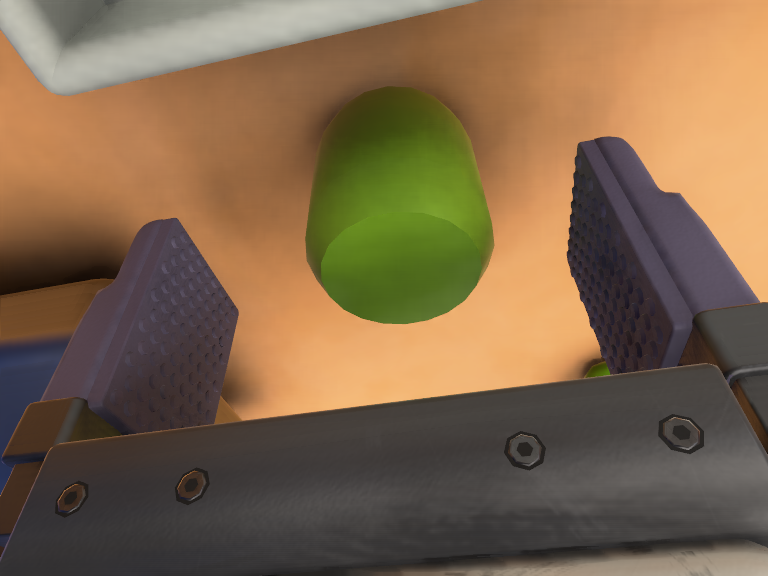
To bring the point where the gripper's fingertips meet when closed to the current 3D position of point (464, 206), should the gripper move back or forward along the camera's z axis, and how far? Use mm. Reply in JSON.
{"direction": "back", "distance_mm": 26}

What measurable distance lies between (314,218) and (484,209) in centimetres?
3.7

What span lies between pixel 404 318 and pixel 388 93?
2.19 inches

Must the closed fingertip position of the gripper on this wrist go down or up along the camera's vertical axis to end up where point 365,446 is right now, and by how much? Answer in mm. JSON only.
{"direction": "down", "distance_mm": 33}

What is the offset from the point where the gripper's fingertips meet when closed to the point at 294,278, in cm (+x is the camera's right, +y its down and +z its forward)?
(-3.2, 0.9, 5.3)

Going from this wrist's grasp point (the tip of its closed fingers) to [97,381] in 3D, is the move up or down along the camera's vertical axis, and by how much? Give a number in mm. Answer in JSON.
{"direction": "down", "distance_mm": 30}

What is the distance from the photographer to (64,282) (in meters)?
0.183

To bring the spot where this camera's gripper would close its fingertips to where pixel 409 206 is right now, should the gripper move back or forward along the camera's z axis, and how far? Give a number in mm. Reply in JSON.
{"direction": "back", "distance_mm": 31}

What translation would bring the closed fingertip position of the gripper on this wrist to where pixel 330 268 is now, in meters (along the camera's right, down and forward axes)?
(-0.011, 0.008, -0.020)

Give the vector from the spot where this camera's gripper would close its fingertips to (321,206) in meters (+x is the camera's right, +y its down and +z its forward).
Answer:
(-0.013, -0.005, -0.023)

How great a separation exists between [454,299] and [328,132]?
0.174 ft

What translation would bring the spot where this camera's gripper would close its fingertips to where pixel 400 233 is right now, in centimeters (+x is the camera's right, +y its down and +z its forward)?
(0.4, 0.1, -2.7)

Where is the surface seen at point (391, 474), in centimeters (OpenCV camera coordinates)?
(0.1, 2.3, 6.2)

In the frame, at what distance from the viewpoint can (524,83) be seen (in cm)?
13.1

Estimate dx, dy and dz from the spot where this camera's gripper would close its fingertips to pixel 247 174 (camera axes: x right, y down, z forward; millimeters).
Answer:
(-40, -21, 19)

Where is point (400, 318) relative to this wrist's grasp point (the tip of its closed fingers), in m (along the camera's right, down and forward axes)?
(0.004, 0.020, -0.007)

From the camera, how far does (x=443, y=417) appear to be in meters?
0.066

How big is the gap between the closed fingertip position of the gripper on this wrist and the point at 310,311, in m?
0.076

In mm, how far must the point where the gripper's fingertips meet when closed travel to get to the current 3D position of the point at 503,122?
48

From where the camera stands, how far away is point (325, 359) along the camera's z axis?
222mm
